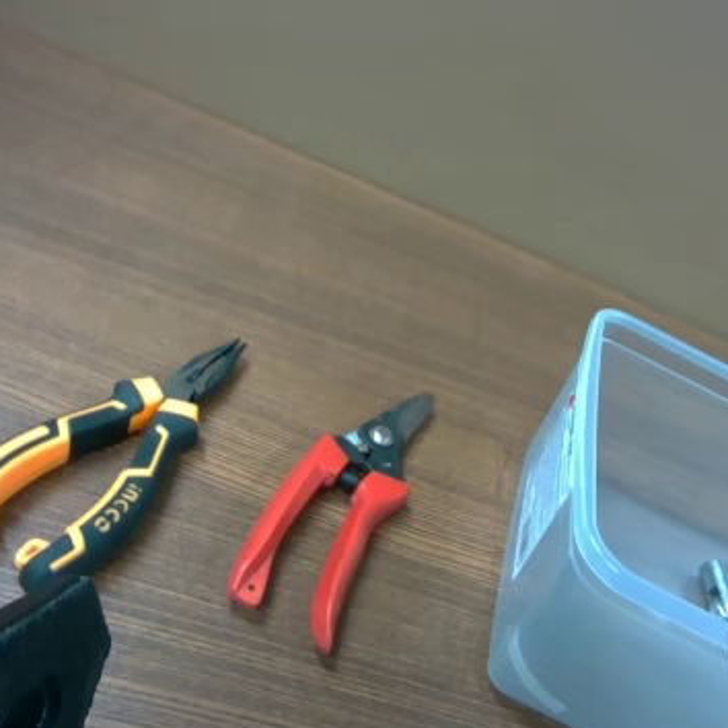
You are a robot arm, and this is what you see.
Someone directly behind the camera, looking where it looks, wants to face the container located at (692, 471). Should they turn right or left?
right

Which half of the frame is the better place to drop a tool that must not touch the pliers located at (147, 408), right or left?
right

